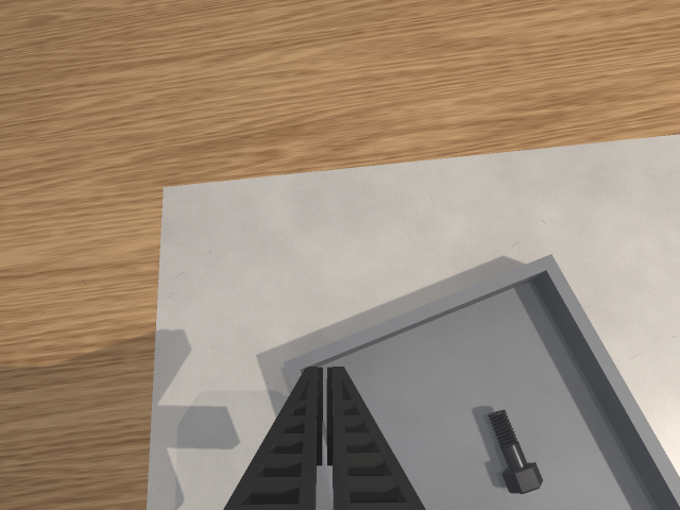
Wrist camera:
<question>What is the remaining forward travel for the fingers to reach the bolt at pixel (514, 457)?
1: 1.6 inches 2: 0.6 inches 3: 1.0 inches</question>
<answer>1</answer>
<question>Can you tell me the distance from the gripper's fingers to the point at (48, 218)?
1: 22.4 inches 2: 37.4 inches 3: 8.1 inches 4: 13.4 inches</question>
<answer>3</answer>
<question>Which way is the bolt at pixel (514, 457) from the fingertips, left or right, and how far?
1: 2.9 inches left 2: 2.9 inches right</question>
<answer>2</answer>
<question>how far till the fingertips are even with the point at (22, 81)
1: 34.1 inches 2: 3.7 inches 3: 16.3 inches 4: 7.8 inches</question>
<answer>4</answer>
<question>State the distance between the gripper fingertips and the point at (149, 44).
1: 21.4 inches 2: 102.0 inches 3: 9.8 inches 4: 46.8 inches</question>
<answer>3</answer>
<question>What planar move lines the claw up with the point at (22, 81), no forward motion?
1: 7.1 inches left, then 3.0 inches down 2: 7.1 inches right, then 3.0 inches down 3: 7.1 inches left, then 3.0 inches up 4: 7.1 inches right, then 3.0 inches up</question>
<answer>3</answer>
<question>What up/down adjustment of the end effector, in its own frame, centers it on the bolt at pixel (514, 457)?
1: 2.6 inches down 2: 2.6 inches up</question>
<answer>1</answer>
